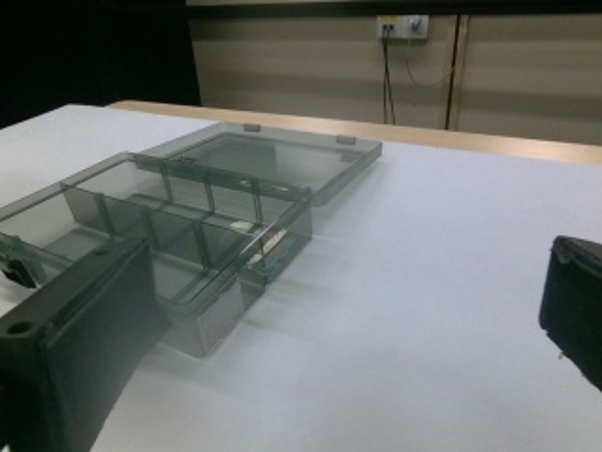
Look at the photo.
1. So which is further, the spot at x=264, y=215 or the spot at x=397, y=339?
The spot at x=264, y=215.
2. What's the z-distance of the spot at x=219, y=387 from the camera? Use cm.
20.4 cm.
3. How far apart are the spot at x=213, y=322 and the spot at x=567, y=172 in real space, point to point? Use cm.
32.9 cm.
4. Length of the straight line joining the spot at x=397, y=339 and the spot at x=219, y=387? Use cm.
9.6 cm.
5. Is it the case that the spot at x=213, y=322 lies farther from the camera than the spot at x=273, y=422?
Yes.
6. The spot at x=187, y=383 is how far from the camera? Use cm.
20.8 cm.
